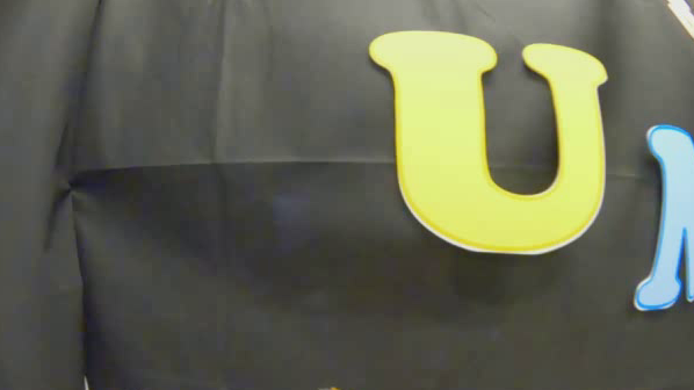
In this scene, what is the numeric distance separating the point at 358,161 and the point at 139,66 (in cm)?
39.4

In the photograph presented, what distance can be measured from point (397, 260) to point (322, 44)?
332 mm

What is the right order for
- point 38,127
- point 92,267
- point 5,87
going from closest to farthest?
point 5,87 < point 38,127 < point 92,267

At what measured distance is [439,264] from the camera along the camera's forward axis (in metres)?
0.443

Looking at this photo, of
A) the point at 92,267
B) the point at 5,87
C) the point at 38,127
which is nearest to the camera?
the point at 5,87

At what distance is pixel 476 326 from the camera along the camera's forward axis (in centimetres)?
43.5

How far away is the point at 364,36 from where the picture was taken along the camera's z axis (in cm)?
45.6

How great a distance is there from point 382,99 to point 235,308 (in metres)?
0.380

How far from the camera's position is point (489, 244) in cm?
43.5

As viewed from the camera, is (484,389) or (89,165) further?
(89,165)

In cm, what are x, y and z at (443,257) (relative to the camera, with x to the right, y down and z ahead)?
(12.3, 8.2, 44.2)

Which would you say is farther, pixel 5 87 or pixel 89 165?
pixel 89 165

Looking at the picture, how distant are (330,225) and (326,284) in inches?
3.43

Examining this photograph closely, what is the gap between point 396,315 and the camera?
45.1 cm

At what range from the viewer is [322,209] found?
0.462 meters

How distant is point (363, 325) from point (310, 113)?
320 millimetres

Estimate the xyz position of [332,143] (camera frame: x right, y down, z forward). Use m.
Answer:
(-0.016, -0.074, 0.466)

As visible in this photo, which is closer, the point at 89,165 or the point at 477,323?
the point at 477,323

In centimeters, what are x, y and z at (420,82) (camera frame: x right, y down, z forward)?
(10.0, -15.9, 44.4)

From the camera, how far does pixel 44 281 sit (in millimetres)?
440

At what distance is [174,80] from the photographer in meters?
0.496

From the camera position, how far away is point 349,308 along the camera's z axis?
0.459 m

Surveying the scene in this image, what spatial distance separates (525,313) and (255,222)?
0.388 meters
